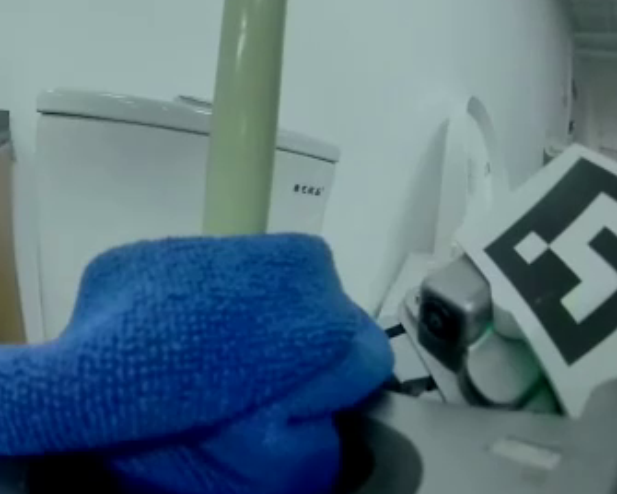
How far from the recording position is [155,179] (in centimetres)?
23.4

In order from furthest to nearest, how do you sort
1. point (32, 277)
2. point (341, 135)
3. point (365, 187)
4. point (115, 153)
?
point (365, 187) → point (341, 135) → point (32, 277) → point (115, 153)

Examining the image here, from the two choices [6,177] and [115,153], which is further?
[6,177]

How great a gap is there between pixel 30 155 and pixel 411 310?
1.698 ft

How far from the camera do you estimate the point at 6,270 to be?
260mm

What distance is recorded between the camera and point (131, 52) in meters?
0.320

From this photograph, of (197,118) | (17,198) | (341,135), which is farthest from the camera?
(341,135)

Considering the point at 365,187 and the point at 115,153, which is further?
the point at 365,187

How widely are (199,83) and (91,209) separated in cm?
31.8

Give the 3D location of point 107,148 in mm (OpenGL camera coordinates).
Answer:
(-176, 92, -196)

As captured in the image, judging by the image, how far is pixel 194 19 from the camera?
36.0cm

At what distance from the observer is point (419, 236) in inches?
37.68

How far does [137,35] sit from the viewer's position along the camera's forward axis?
316 mm

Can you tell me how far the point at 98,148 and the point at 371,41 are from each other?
664mm

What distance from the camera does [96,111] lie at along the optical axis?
0.586ft

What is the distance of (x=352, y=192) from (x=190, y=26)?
512mm

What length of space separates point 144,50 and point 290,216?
14.19 inches

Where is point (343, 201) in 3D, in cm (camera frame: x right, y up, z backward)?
(8.8, 11.0, -70.3)

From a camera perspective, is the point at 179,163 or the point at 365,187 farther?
the point at 365,187

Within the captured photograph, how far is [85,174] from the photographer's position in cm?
19.2

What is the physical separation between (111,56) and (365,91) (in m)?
0.548

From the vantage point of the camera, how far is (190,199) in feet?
0.864

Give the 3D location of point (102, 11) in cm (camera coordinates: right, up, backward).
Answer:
(-29.1, 38.2, -26.8)
